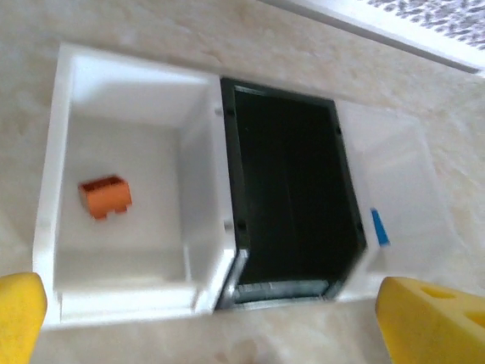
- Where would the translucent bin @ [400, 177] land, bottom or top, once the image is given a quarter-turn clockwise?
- Bottom
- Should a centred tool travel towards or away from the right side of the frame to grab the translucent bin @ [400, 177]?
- Towards
